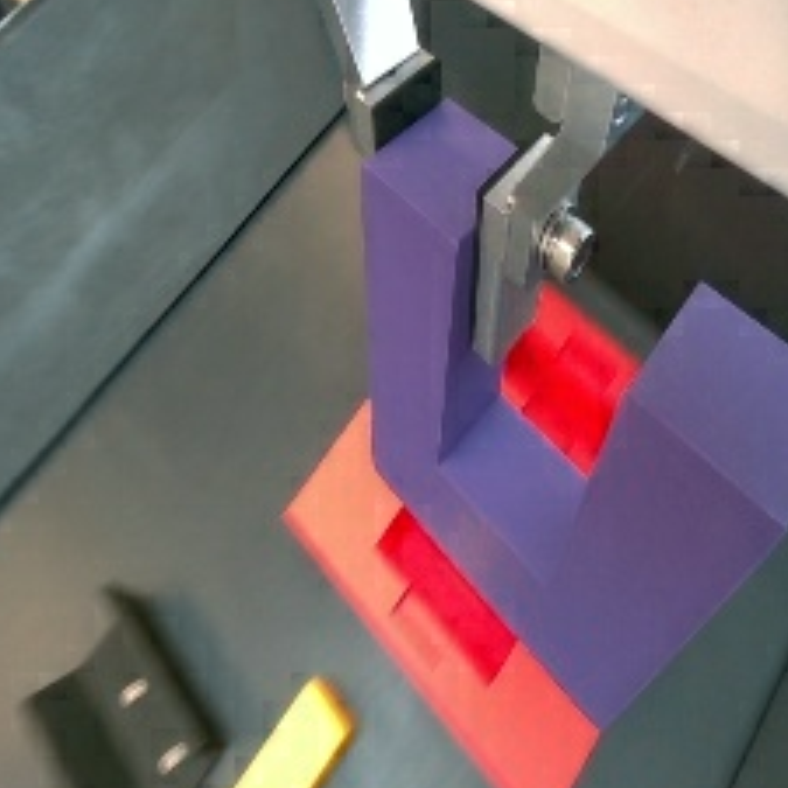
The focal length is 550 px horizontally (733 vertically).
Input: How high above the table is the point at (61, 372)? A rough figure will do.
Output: ~24 mm
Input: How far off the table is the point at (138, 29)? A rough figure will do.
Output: ~108 mm
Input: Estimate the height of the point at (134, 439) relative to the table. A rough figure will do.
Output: ~0 mm
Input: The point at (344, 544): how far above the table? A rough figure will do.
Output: ~53 mm
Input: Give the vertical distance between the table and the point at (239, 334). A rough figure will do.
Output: ~0 mm
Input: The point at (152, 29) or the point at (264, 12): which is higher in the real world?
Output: The point at (152, 29)
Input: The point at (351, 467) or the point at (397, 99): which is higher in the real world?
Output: The point at (397, 99)
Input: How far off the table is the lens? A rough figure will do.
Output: ~431 mm
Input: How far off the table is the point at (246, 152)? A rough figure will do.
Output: ~27 mm
